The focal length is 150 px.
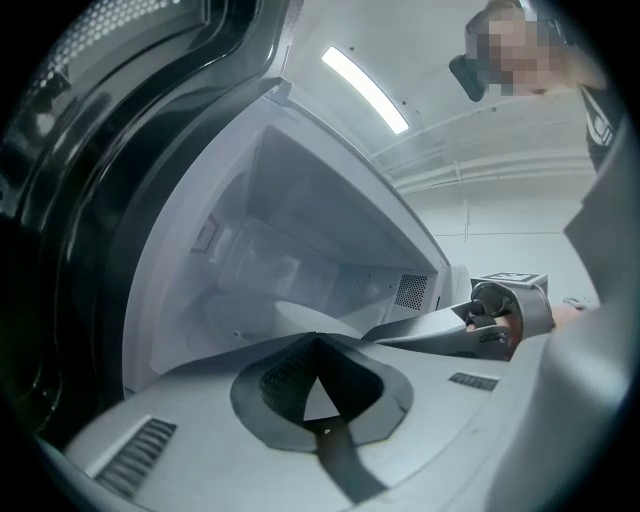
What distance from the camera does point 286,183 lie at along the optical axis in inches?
5.90

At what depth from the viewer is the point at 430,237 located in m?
0.18

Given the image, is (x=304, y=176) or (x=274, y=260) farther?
(x=274, y=260)

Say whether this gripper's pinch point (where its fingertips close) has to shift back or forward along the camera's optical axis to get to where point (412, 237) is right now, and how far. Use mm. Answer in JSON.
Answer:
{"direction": "forward", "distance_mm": 48}

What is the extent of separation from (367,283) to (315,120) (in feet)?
0.95

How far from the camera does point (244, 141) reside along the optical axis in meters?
0.07

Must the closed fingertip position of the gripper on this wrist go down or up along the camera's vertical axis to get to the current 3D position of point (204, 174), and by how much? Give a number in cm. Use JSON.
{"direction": "up", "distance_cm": 9.6}

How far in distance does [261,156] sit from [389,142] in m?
2.85

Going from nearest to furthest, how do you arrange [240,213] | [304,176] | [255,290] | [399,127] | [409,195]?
[304,176] < [240,213] < [255,290] < [399,127] < [409,195]

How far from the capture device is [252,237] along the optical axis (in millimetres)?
324

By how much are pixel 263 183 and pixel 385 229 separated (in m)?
0.15

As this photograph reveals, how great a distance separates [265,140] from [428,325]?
173 mm

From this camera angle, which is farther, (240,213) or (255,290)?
(255,290)

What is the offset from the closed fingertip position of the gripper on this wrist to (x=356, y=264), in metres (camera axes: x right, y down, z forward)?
(0.078, -0.036, 0.247)

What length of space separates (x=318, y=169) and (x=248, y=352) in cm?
13.4

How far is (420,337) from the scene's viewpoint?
7.6 centimetres

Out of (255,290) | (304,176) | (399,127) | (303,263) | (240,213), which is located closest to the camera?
(304,176)

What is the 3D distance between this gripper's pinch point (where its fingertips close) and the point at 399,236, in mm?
121

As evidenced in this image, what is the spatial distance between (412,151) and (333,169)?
2.93 metres

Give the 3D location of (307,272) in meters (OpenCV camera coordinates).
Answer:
(-0.034, 0.040, 0.390)

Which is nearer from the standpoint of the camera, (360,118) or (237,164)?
(237,164)

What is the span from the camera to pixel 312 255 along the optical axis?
15.41 inches

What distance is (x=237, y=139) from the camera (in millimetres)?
69

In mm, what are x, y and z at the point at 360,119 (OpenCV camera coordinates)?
(622, -2159, 1835)

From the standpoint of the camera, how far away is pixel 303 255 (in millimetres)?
383

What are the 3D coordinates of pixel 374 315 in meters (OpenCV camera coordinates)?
(0.100, 0.108, 0.261)

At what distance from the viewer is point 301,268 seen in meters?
0.38
